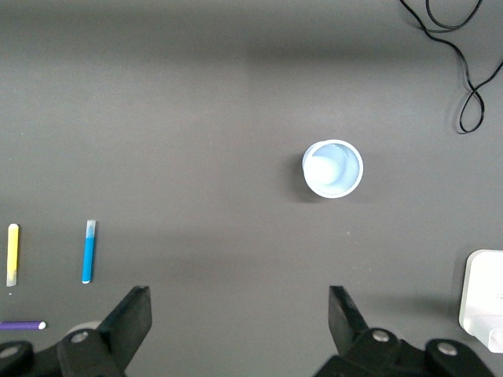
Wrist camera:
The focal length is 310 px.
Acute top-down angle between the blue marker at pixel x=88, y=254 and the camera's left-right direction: 82°
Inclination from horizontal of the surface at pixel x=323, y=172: 2°
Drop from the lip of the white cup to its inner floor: 0.098 metres
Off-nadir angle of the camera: 9°
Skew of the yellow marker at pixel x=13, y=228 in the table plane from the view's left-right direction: 81°
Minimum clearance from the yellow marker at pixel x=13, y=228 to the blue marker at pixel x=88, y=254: 0.141 metres
